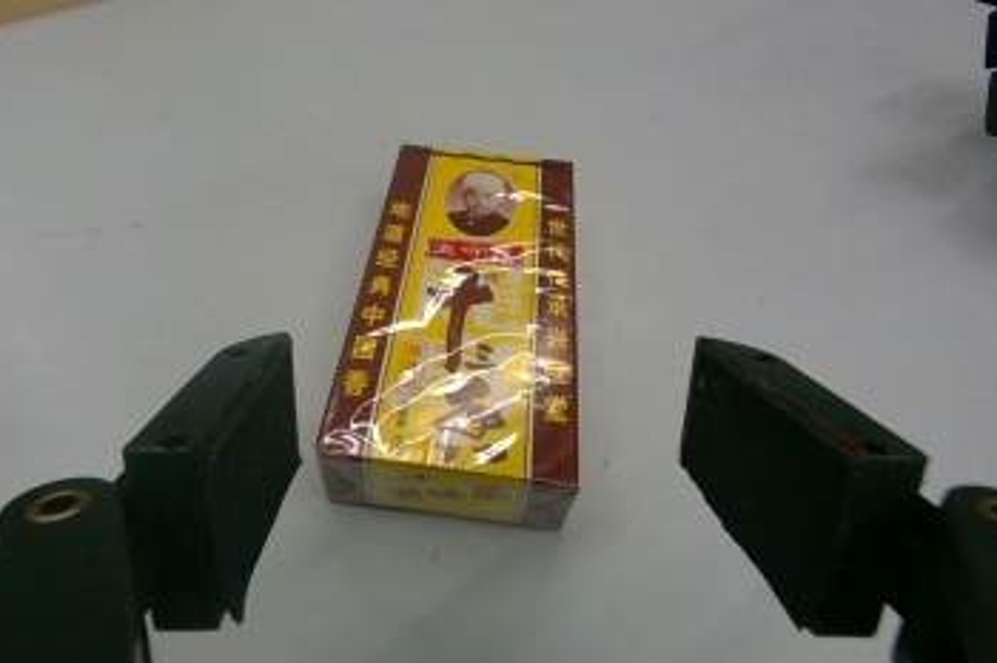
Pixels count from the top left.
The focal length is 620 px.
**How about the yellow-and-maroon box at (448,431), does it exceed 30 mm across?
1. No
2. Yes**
2

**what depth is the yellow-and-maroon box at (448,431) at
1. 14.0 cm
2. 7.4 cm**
1

